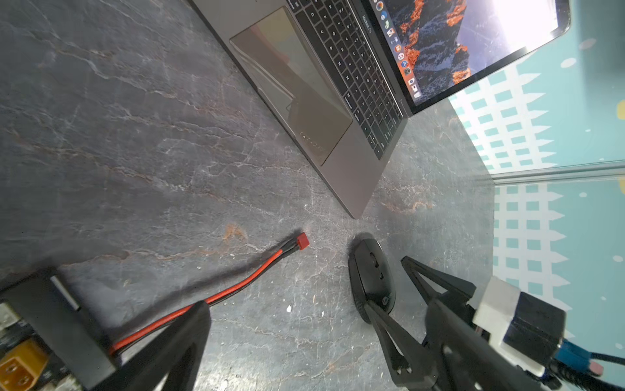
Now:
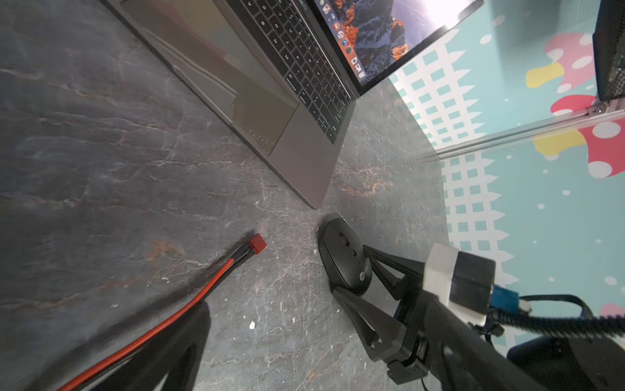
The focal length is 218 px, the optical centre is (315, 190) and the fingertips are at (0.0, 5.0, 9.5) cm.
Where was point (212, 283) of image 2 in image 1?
[264, 267]
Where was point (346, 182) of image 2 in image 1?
[387, 197]
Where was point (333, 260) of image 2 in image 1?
[360, 276]
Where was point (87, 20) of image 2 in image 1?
[206, 52]
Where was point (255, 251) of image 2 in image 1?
[299, 247]
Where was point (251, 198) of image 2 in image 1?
[301, 201]
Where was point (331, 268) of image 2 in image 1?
[357, 284]
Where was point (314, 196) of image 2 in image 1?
[355, 206]
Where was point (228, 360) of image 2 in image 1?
[267, 332]
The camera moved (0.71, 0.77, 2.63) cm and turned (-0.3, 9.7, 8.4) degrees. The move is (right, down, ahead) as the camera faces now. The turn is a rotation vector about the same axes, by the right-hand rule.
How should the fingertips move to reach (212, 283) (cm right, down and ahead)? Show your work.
Match in image 1: (264, 267)
Lens distortion: small
Corrected for the turn = (264, 267) rotated by (0.3, -9.7, -8.4) degrees = (236, 279)
Disparity in x = 236 - 212 = 24 px
Pixels from centre = 236 - 315 = -79 px
Depth = (focal length · move right - pixels from centre · move ahead) / disparity = (218 · 0.71 - (-79) · 2.63) / 24 = (154.78 - (-207.77)) / 24 = 362.55 / 24 = 15.1 cm
Right of the camera ≈ -7.1 cm
Down from the camera ≈ 6.1 cm
Offset = (right, down, depth) - fingertips = (-7.1, 6.1, 15.1) - (0.0, 5.0, 9.5) = (-7.1, 1.1, 5.6) cm
If I closed now, would that point be between the fingertips? no
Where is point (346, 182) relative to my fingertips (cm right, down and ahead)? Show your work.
Match in image 1: (387, 197)
Lens distortion: small
Corrected for the turn = (387, 197) rotated by (0.3, -9.7, -8.4) degrees = (348, 188)
Disparity in y = 188 - 182 = 6 px, too small to triangulate
Depth ≈ 32.0 cm
Right of the camera = (x - centre x) · depth / focal length = (346 - 315) · 32.0 / 218 = 4.6 cm
Down from the camera = (y - centre y) · depth / focal length = (182 - 190) · 32.0 / 218 = -1.2 cm
Offset = (right, down, depth) - fingertips = (4.6, -1.2, 32.0) - (0.0, 5.0, 9.5) = (4.6, -6.2, 22.5) cm
If I closed now, would that point be between the fingertips? no
